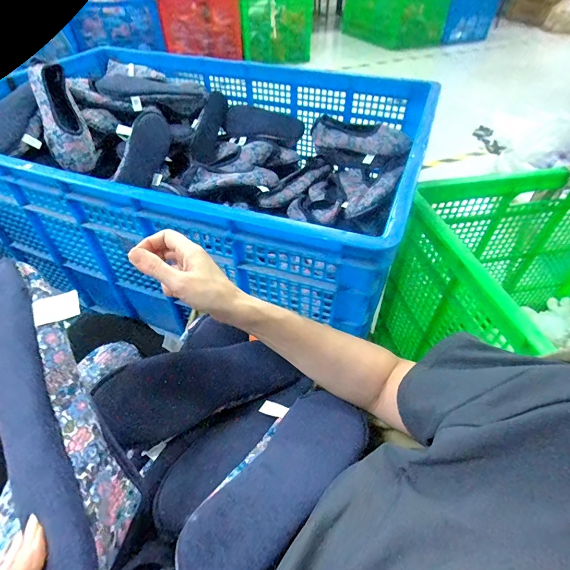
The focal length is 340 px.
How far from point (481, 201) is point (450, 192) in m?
0.091

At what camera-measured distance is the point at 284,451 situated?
34.9 centimetres

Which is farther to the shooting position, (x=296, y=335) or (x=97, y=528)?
(x=296, y=335)

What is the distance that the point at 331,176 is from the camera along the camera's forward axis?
1028 mm

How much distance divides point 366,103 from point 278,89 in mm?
276

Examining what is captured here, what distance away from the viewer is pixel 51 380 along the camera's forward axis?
0.847 ft

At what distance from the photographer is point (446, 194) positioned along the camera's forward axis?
2.322 ft

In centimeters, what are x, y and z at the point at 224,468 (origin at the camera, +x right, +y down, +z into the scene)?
(-6.3, 19.3, 36.2)

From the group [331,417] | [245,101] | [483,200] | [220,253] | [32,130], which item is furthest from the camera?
[245,101]

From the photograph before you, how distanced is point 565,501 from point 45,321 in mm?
350

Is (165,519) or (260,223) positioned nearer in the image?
(165,519)

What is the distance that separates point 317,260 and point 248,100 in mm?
888

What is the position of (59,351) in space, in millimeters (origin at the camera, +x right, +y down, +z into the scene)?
(-174, 51, 265)

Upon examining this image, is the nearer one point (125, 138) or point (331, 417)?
point (331, 417)

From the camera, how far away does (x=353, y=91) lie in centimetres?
100.0

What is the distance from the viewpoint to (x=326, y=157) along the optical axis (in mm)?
1067

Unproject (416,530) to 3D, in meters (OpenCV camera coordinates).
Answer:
(0.081, 0.150, 0.210)

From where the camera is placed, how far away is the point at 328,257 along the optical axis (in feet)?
1.469

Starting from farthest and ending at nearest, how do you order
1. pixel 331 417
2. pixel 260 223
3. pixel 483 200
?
pixel 483 200
pixel 260 223
pixel 331 417

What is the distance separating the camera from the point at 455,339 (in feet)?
1.145

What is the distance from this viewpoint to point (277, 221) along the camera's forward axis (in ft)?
1.473

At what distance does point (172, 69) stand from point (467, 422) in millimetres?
1320

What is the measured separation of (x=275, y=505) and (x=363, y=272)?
10.82 inches
